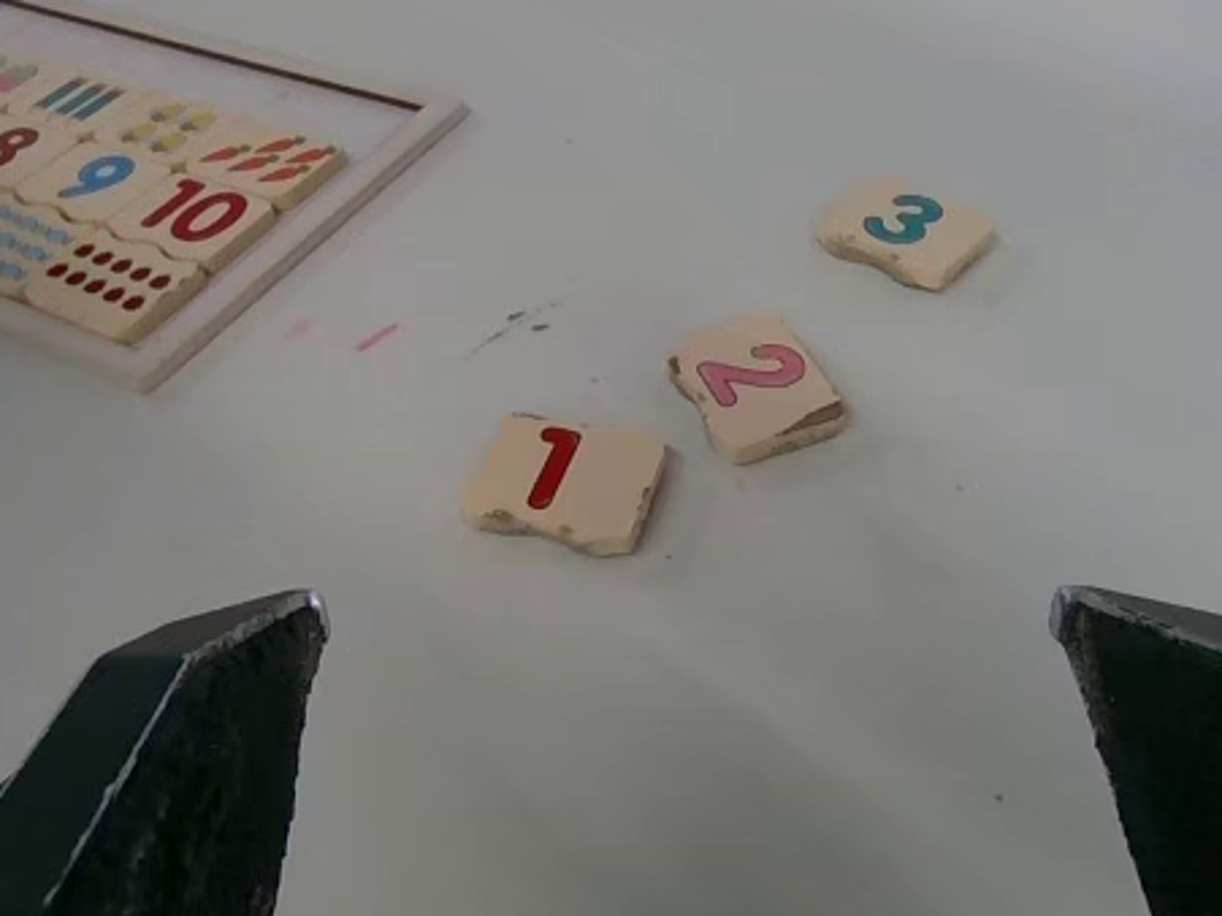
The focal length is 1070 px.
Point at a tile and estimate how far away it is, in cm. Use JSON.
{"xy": [578, 483], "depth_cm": 20.7}
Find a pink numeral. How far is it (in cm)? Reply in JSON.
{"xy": [789, 367], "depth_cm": 22.5}
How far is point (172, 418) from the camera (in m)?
0.231
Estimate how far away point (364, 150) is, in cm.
29.0
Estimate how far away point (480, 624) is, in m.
0.192
